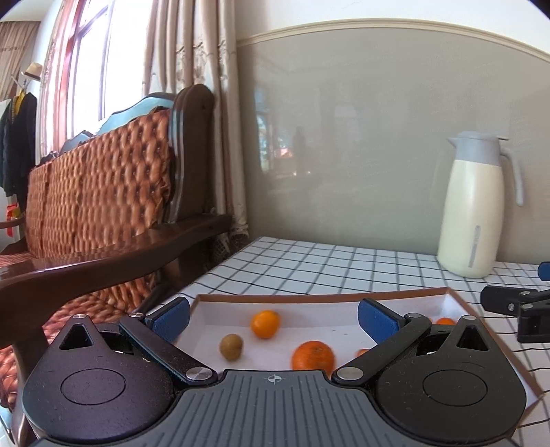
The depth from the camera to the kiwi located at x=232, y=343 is 24.6 cm.
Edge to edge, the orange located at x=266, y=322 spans 3.3 cm.
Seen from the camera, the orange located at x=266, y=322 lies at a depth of 27.8 cm.
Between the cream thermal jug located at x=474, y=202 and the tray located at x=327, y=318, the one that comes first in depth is the tray.
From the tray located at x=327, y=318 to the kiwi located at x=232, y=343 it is 11.8 cm.
